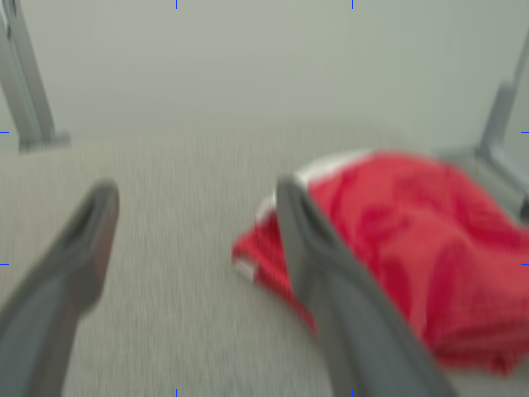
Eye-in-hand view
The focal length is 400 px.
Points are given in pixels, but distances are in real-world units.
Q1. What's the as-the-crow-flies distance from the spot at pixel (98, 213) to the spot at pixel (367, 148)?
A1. 379 mm

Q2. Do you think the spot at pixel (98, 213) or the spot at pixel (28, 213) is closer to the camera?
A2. the spot at pixel (98, 213)

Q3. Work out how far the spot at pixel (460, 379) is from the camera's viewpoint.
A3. 232 mm

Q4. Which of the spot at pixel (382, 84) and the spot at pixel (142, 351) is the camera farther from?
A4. the spot at pixel (382, 84)

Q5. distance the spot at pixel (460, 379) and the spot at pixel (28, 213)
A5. 313 mm

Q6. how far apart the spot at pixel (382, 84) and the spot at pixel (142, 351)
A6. 758 mm

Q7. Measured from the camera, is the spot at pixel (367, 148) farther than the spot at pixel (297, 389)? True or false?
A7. true

